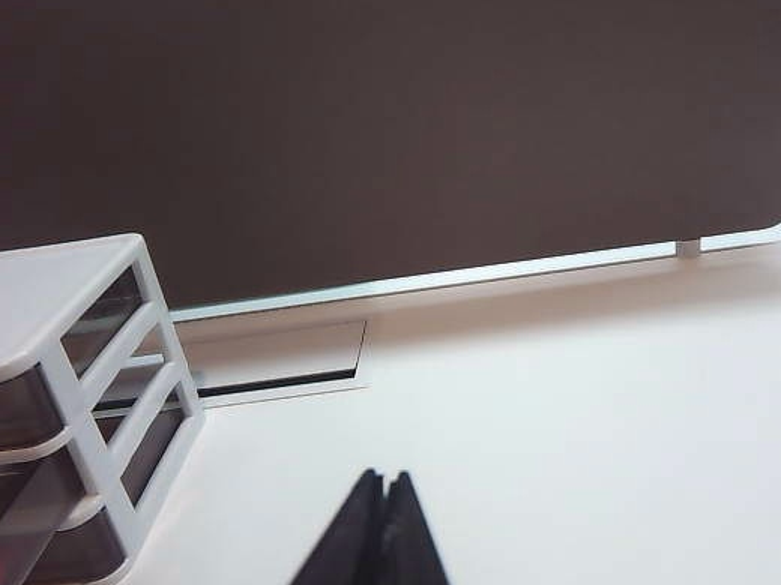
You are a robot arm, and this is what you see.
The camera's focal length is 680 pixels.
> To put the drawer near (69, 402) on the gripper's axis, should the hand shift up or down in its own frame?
down
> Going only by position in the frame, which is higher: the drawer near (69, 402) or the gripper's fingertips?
the drawer near (69, 402)
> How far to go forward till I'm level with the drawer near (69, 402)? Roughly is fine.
8 in
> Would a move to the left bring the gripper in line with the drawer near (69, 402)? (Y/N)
Y
